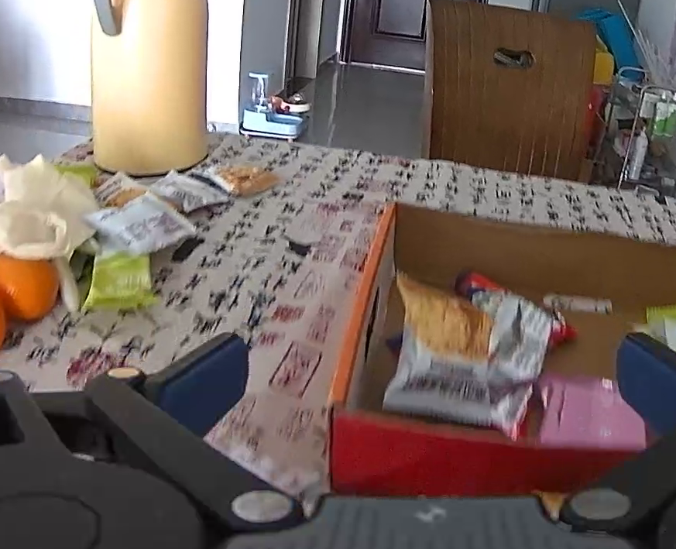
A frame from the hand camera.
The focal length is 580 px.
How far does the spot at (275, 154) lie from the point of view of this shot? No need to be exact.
28 inches
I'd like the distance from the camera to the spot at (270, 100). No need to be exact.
116 inches
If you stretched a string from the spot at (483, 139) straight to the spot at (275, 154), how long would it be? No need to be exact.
25 inches
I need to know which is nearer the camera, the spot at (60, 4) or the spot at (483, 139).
the spot at (483, 139)
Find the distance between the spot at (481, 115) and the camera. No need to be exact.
46 inches
